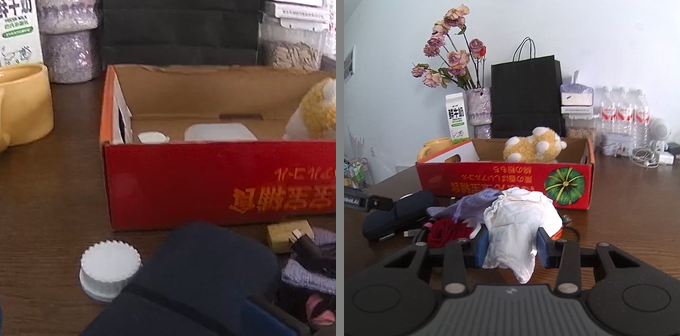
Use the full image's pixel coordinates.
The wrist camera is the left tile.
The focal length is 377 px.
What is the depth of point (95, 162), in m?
0.377
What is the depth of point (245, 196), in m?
0.258
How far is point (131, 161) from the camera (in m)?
0.241
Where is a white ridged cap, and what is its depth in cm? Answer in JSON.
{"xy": [108, 266], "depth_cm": 22.5}
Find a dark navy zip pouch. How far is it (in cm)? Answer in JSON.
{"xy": [165, 318], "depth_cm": 17.3}
